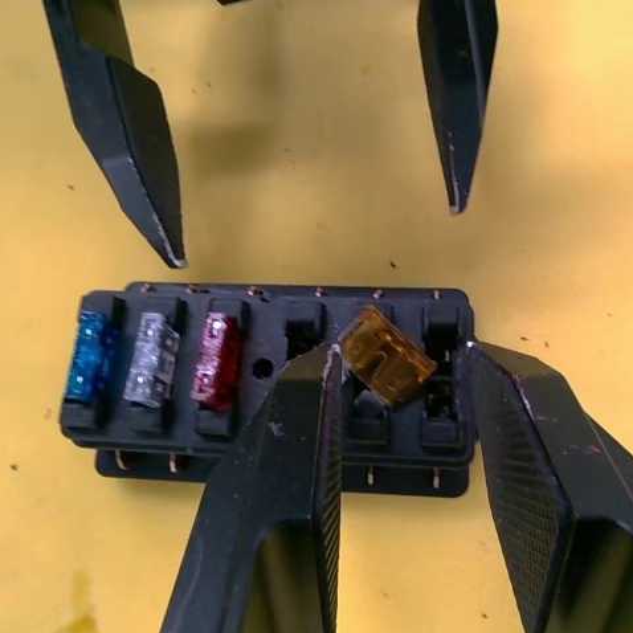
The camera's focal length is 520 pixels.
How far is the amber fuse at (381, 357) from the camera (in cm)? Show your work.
True size ≈ 2.0 cm
Edge pixels: (351, 329), (417, 391)
Size in the image = √((417 - 351)² + (391 - 329)²) = 91 px
Distance = focal length × true size / size in the image = 520 × 2.0 / 91 = 11.4 cm
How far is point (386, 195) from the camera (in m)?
0.152
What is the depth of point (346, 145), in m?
0.157
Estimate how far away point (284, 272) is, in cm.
14.9
